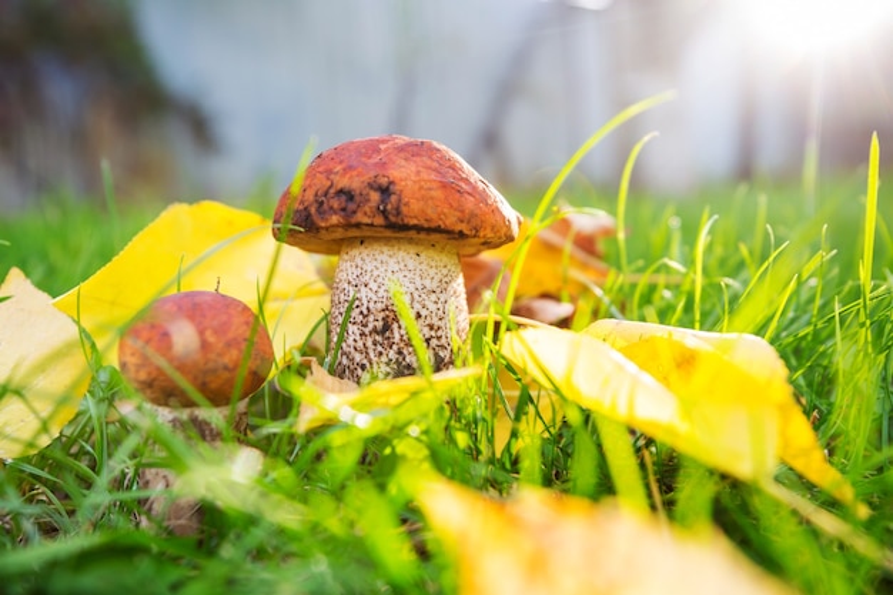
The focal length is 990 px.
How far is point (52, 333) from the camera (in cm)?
33.9
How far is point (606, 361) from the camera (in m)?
0.271
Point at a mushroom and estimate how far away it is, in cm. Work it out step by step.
Location: (395, 244)
Endpoints: (390, 136), (398, 375)
Span in pixels = √((398 - 390)² + (375 - 136)²) = 239 px
Actual span ≈ 8.8 cm
Distance = focal length × actual span / span in pixels = 990 × 8.8 / 239 = 36.5 cm
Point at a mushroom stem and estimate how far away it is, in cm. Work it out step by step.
Location: (378, 310)
Endpoints: (344, 377), (441, 244)
Span in pixels = √((441 - 344)² + (377 - 244)²) = 165 px
Actual span ≈ 6.3 cm
Distance = focal length × actual span / span in pixels = 990 × 6.3 / 165 = 37.8 cm
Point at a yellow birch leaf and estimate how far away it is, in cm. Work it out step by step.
Location: (729, 383)
Endpoints: (601, 320), (863, 511)
Span in pixels = √((863 - 601)² + (511 - 320)²) = 324 px
Actual span ≈ 8.9 cm
Distance = focal length × actual span / span in pixels = 990 × 8.9 / 324 = 27.2 cm
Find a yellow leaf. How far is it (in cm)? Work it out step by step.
Location: (201, 267)
Endpoints: (56, 301), (313, 267)
Span in pixels = √((313 - 56)² + (301 - 267)²) = 259 px
Actual span ≈ 10.5 cm
Distance = focal length × actual span / span in pixels = 990 × 10.5 / 259 = 40.1 cm
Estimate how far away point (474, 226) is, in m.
0.352
